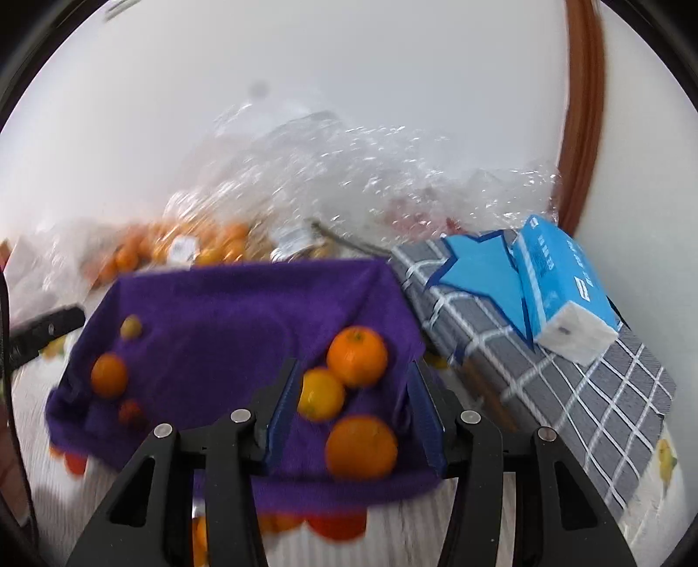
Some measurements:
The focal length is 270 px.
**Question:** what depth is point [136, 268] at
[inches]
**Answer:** roughly 12.3 in

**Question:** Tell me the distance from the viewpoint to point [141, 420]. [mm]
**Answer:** roughly 144 mm

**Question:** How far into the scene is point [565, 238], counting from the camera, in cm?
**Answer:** roughly 22.7 cm

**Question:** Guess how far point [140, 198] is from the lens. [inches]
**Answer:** roughly 13.1 in

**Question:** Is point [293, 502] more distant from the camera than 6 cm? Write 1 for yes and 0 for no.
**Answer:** 1

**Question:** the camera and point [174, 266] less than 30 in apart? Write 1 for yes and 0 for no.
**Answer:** 1

